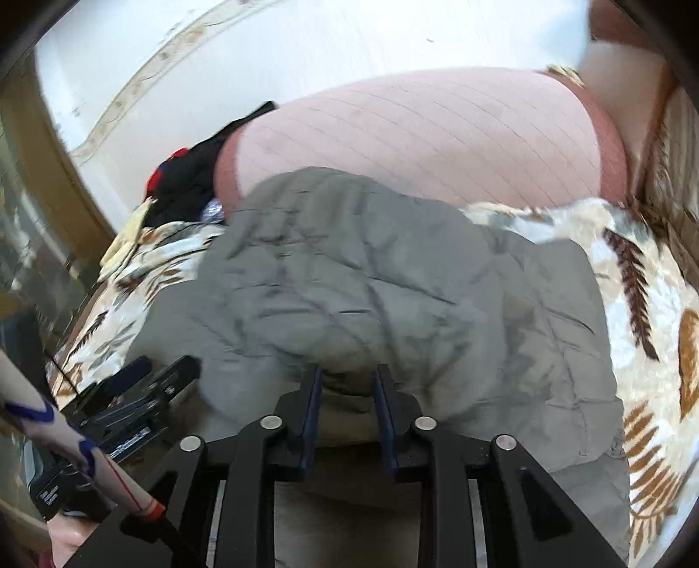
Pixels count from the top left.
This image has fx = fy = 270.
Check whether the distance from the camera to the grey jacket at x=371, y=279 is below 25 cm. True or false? True.
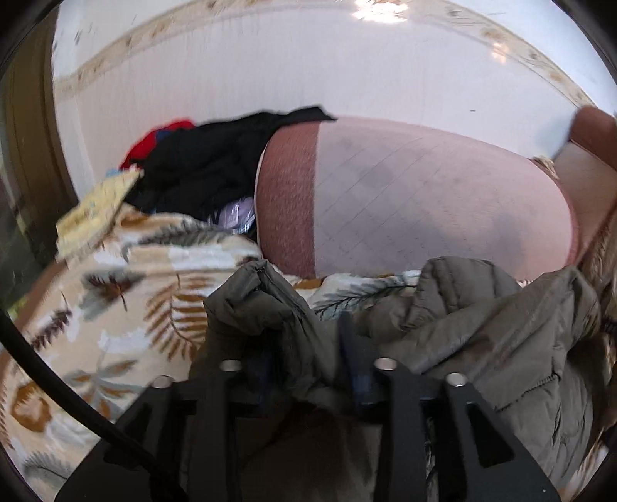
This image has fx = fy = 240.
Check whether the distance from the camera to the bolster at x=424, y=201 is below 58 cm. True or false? True.
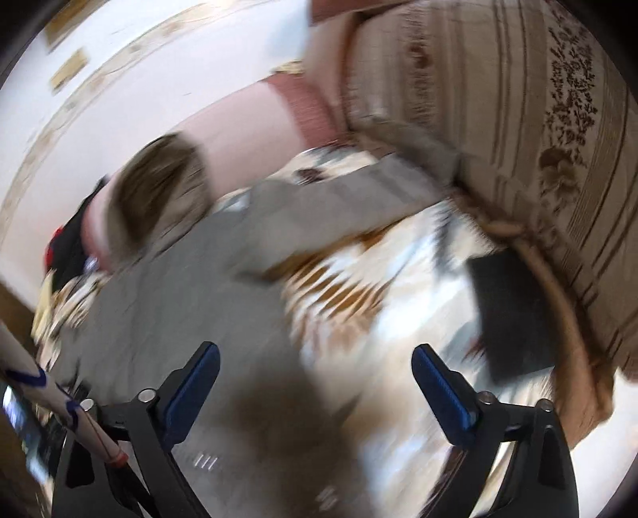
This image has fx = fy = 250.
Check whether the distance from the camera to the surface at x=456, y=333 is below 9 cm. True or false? False.
